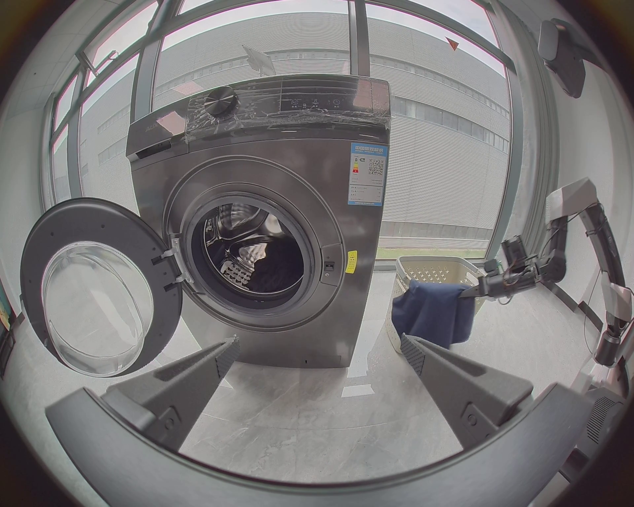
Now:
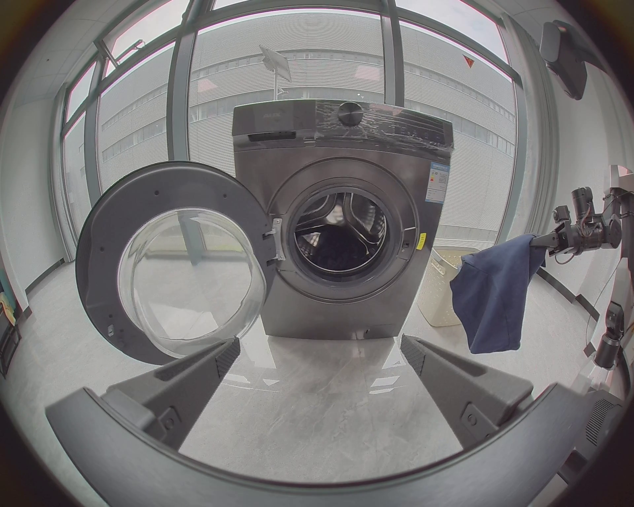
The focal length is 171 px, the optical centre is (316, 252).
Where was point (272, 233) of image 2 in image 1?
[170, 255]
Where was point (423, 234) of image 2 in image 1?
[352, 252]
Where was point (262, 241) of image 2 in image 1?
[152, 266]
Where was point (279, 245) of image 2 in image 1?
[183, 267]
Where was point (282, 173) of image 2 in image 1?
[167, 188]
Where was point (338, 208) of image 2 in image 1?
[272, 216]
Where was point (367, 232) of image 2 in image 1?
hidden
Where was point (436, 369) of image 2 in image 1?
on the gripper
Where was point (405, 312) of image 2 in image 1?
[351, 343]
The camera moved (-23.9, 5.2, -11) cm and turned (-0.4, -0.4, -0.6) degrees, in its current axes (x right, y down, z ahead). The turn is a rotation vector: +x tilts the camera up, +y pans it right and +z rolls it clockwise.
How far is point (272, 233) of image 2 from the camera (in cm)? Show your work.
In image 1: (170, 255)
Lens distortion: too large to triangulate
Estimated depth ≈ 45.1 cm
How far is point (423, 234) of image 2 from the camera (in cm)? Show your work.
In image 1: (352, 252)
Lens distortion: too large to triangulate
Estimated depth ≈ 45.9 cm
